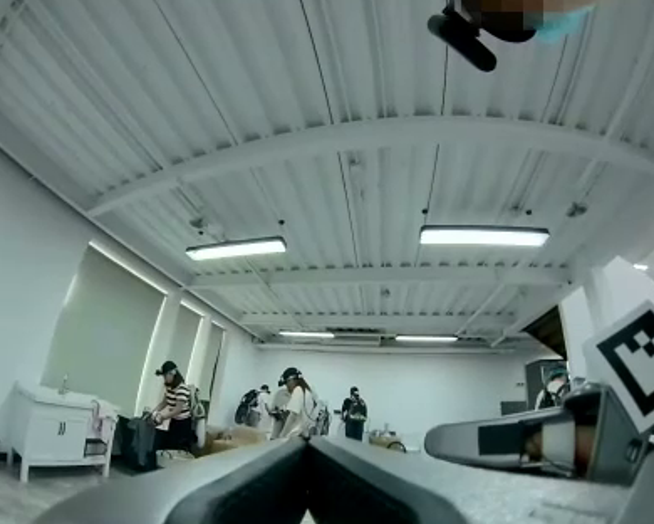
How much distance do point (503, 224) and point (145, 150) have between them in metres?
3.29

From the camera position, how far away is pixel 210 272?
3550 mm

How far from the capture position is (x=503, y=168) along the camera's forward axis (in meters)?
1.79

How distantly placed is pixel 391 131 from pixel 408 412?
14.665 feet

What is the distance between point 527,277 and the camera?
8.926ft

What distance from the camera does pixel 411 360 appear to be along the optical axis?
175.04 inches

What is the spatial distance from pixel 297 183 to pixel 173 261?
235.9 centimetres

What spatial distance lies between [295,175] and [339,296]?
2284 mm

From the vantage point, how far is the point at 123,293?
2.66 meters

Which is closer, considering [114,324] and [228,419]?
[114,324]

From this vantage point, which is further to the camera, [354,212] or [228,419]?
[228,419]

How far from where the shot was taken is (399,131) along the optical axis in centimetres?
150.3

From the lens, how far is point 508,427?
0.416 ft

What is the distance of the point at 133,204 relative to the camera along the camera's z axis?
226.1 centimetres

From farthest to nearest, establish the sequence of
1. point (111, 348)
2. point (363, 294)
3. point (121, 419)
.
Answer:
1. point (363, 294)
2. point (111, 348)
3. point (121, 419)

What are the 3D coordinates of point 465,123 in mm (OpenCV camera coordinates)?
(869, -888, 1461)

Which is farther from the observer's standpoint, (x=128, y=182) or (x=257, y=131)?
(x=128, y=182)

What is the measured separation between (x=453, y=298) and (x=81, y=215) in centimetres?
506.3

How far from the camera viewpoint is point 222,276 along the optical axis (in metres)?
3.52

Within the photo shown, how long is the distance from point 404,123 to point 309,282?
2153mm

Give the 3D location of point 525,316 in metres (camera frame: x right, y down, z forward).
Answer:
(3.235, 0.750, 3.527)

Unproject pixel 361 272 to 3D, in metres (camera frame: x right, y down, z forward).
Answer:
(0.427, 0.131, 3.138)

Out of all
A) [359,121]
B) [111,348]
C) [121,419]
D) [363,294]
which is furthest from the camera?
[363,294]
